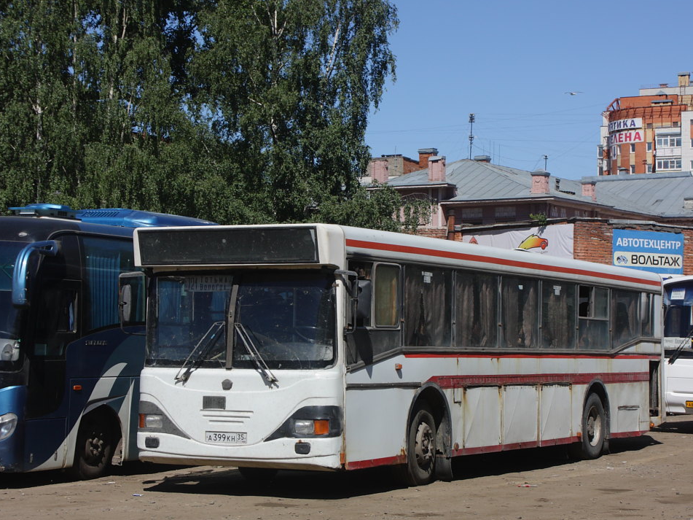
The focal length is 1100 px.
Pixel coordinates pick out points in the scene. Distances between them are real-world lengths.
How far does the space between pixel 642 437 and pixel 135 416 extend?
1080 centimetres

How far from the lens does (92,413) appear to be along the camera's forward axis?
1288 cm

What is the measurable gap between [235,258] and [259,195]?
1003 inches

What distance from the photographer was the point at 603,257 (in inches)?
1482

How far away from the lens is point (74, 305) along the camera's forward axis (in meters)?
12.4

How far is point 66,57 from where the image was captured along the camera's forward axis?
118 feet

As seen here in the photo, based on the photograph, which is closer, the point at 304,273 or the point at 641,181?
the point at 304,273

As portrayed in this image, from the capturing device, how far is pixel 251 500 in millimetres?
10798

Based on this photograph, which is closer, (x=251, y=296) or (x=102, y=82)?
(x=251, y=296)

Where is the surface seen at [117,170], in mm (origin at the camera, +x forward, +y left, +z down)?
(34250, 7089, -2777)

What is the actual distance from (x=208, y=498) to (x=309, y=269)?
8.21 ft

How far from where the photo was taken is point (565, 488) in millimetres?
12352

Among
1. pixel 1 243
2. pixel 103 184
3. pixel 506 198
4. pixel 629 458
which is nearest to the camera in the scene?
pixel 1 243

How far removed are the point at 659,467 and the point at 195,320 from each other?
7.25 meters

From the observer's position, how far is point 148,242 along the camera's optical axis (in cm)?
1138

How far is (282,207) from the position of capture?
36914 mm

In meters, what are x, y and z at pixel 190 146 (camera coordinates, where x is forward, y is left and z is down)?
(35.99, 5.08, -3.68)

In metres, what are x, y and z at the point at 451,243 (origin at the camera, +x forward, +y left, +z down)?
(12.88, -1.22, -0.19)

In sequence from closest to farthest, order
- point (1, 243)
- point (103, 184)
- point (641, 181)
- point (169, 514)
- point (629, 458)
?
point (169, 514), point (1, 243), point (629, 458), point (103, 184), point (641, 181)

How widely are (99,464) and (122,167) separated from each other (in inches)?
876

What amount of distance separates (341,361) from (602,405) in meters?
7.22

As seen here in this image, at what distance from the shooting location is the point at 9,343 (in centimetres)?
1150
